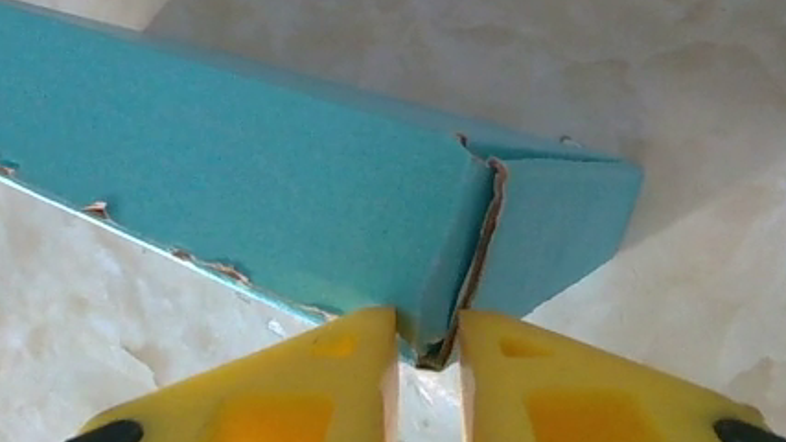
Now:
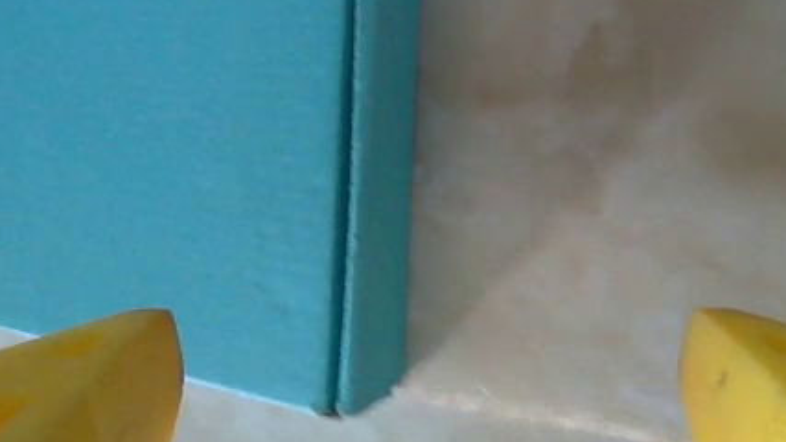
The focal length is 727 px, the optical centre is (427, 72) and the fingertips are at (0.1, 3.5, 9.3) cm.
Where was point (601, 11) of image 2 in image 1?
[775, 350]
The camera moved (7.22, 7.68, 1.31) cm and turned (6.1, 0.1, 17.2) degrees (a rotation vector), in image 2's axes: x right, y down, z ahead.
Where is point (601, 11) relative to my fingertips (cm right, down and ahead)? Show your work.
Same point in image 1: (775, 350)
Lens distortion: small
Corrected for the turn = (775, 350) rotated by (-6.1, -0.1, -17.2) degrees = (868, 319)
Parallax in y = 319 − 11 = 308 px
Pixels from centre = 319 − 72 = 247 px
Depth = (focal length × move down − pixels from centre × move ahead) / parallax = (727 × 7.68 − 247 × 1.31) / 308 = (5583.36 − 323.57) / 308 = 5259.79 / 308 = 17.1 cm
Right of the camera = (x − centre x) × depth / focal length = (601 − 427) × 17.1 / 727 = 4.1 cm
Down from the camera = (y − centre y) × depth / focal length = (11 − 72) × 17.1 / 727 = -1.4 cm
From the fingertips = (right, down, depth) − fingertips = (4.1, -1.4, 17.1) − (0.1, 3.5, 9.3) = (4.0, -4.9, 7.8) cm
Between the fingers? no
